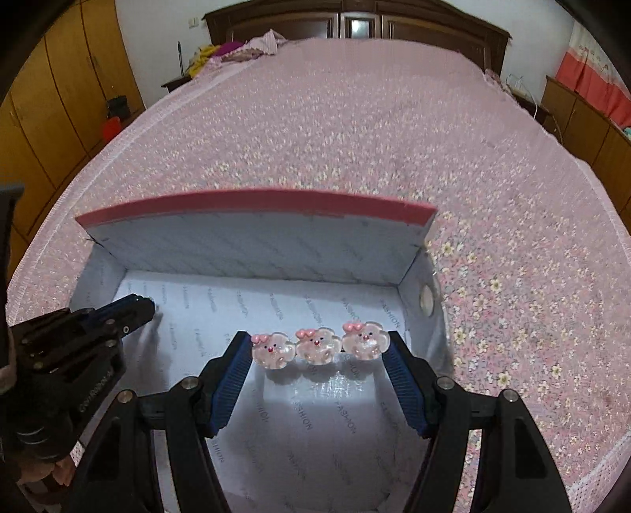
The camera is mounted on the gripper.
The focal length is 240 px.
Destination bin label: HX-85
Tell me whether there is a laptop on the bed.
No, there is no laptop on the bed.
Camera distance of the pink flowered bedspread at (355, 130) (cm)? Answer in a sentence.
The scene depth at the pink flowered bedspread at (355, 130) is 29.2 centimetres.
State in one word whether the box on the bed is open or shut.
Open
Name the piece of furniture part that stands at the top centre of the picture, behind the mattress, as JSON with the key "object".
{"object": "headboard"}
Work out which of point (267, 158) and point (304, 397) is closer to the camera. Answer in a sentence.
Measured from the camera, the closer of point (267, 158) and point (304, 397) is point (304, 397).
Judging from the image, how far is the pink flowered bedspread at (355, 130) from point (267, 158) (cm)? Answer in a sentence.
The 3D distance between the pink flowered bedspread at (355, 130) and point (267, 158) comes to 13.0 centimetres.
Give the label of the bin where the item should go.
The item should go in the bin labelled HX-85.
